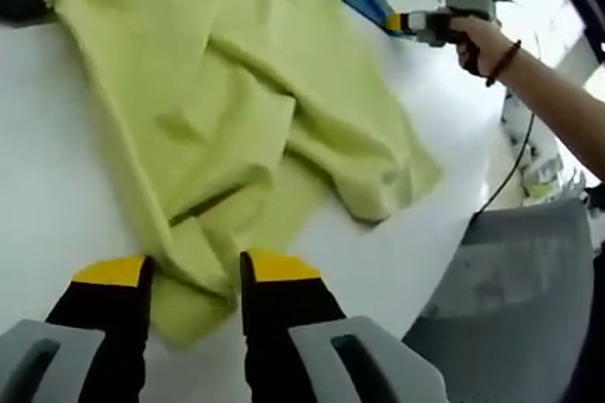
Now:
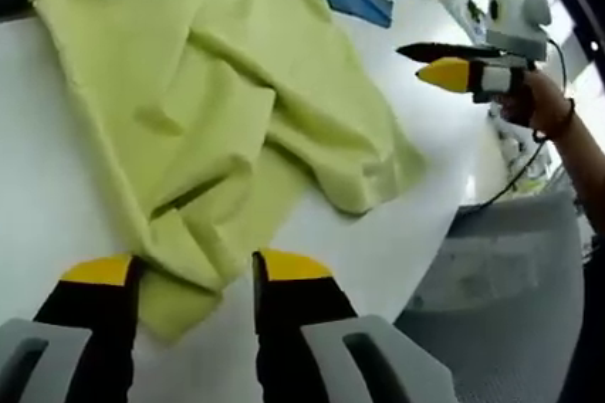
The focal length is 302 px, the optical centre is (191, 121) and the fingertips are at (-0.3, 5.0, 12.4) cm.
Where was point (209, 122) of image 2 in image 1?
[229, 129]
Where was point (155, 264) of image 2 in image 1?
[173, 270]
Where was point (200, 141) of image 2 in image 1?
[221, 148]
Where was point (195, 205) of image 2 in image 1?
[213, 212]
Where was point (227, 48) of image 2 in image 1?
[247, 55]
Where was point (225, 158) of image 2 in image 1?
[245, 166]
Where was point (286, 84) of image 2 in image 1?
[306, 92]
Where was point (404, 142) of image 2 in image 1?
[419, 148]
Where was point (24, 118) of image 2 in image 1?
[44, 124]
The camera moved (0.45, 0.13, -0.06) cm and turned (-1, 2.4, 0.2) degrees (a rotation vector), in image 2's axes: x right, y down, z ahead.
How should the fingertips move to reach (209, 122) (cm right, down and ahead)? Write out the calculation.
In image 1: (229, 129)
Lens distortion: small
Without the rotation = (229, 129) rotated by (1, -2.4, -0.2) degrees = (216, 124)
Disparity in x = 216 - 209 = 7 px, too small to triangulate
Estimated depth ≈ 16.5 cm
Right of the camera = (x - centre x) · depth / focal length = (209 - 191) · 16.5 / 302 = 1.0 cm
Down from the camera = (y - centre y) · depth / focal length = (122 - 121) · 16.5 / 302 = 0.1 cm
Offset = (right, down, depth) - fingertips = (1.0, 0.1, 16.5) - (-0.3, 5.0, 12.4) = (1.3, -4.9, 4.1) cm
Between the fingers? no
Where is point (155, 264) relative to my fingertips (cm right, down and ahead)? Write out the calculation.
In image 1: (173, 270)
Lens distortion: too large to triangulate
Estimated depth ≈ 12.2 cm
Right of the camera ≈ -1.6 cm
Down from the camera ≈ 6.3 cm
Offset = (right, down, depth) - fingertips = (-1.6, 6.3, 12.2) - (-0.3, 5.0, 12.4) = (-1.3, 1.3, -0.2) cm
Between the fingers? maybe
